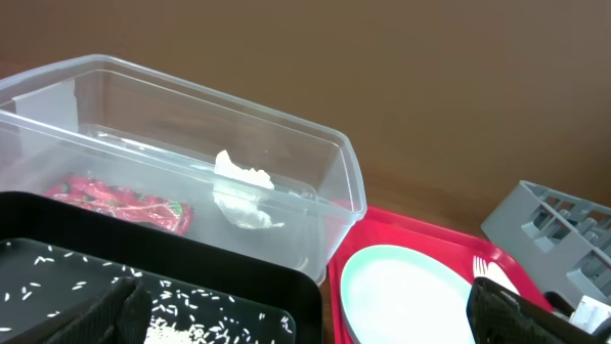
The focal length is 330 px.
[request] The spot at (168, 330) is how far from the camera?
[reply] Approximately 0.244 meters.
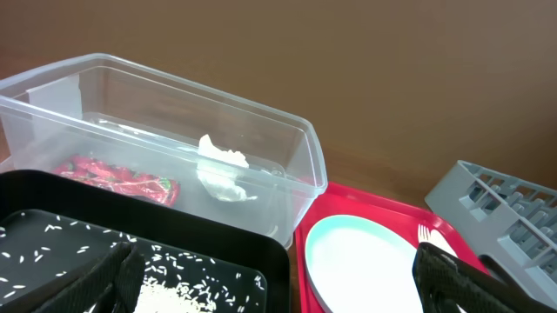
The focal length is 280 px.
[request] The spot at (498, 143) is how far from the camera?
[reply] Approximately 0.659 meters.
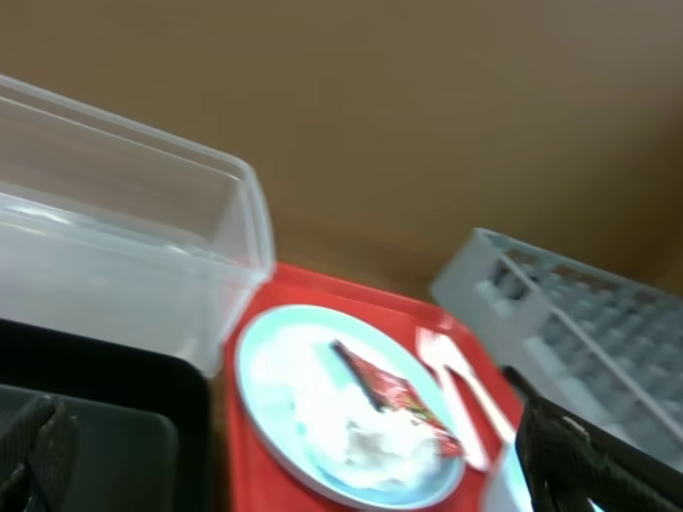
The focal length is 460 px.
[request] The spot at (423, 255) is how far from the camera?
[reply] Approximately 0.740 meters.
